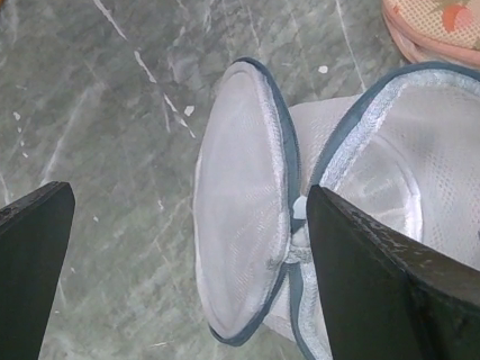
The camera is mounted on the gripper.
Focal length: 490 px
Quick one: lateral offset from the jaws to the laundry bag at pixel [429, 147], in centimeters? I'd say 14.2 centimeters right.
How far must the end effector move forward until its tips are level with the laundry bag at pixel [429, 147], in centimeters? 10.4 centimeters forward.
